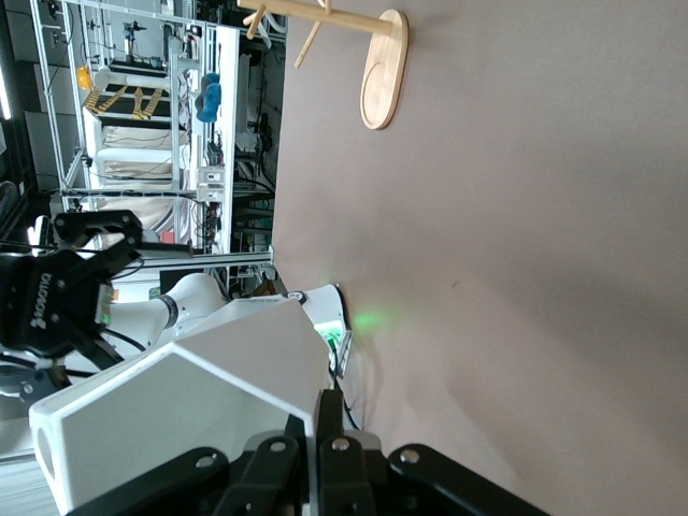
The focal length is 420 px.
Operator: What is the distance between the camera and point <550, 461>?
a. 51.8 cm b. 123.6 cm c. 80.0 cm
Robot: a
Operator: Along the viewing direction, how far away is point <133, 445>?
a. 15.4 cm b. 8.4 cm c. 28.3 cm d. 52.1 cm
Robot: a
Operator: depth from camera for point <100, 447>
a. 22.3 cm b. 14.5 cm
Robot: b
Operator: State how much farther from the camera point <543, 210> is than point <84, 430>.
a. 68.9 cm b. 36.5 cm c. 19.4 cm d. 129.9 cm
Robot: b
